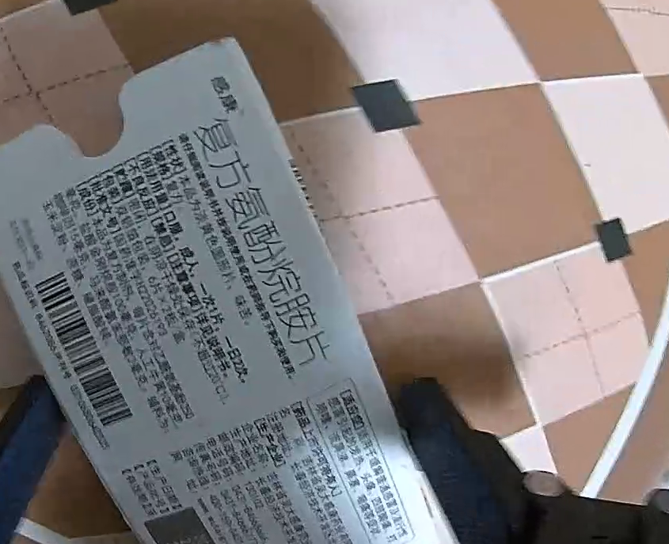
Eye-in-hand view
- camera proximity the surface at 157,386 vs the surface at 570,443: surface at 157,386
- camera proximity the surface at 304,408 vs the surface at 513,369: surface at 304,408
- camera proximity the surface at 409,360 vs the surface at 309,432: surface at 309,432
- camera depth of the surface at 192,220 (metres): 0.085
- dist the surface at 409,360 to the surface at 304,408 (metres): 0.039
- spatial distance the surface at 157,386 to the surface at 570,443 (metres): 0.126
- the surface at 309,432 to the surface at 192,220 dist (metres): 0.046
